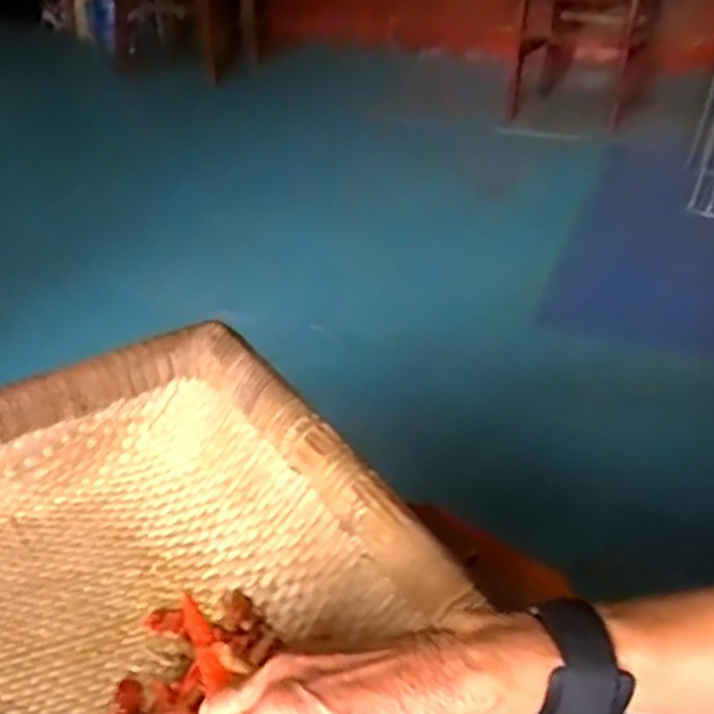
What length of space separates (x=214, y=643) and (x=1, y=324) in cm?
205.9

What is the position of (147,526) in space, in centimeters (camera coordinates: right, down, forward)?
(-18.1, 14.5, 69.1)

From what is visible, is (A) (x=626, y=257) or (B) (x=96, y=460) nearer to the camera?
(B) (x=96, y=460)

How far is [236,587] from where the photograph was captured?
24.36 inches

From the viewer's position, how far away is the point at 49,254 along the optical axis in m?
2.330

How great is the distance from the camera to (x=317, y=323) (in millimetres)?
2104

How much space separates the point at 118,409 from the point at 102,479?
0.216 feet

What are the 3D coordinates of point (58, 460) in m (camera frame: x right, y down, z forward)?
(-0.261, 0.090, 0.704)

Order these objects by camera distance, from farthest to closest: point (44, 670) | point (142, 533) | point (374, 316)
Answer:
point (374, 316) > point (142, 533) > point (44, 670)

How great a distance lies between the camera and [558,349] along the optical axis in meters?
1.973

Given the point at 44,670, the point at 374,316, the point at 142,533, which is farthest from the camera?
the point at 374,316

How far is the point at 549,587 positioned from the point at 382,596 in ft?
0.945

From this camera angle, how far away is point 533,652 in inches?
13.32

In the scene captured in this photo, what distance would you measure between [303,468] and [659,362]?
4.684ft

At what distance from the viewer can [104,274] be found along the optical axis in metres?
2.341

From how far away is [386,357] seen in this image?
2.102 m

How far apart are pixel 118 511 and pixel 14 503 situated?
89mm

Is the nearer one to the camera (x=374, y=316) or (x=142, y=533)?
(x=142, y=533)

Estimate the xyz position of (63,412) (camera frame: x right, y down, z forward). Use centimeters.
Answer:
(-24.9, 4.8, 69.2)

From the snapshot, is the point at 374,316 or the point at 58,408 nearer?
the point at 58,408

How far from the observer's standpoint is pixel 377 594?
0.567m

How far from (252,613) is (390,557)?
0.120m

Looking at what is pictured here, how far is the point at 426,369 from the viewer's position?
6.904 ft
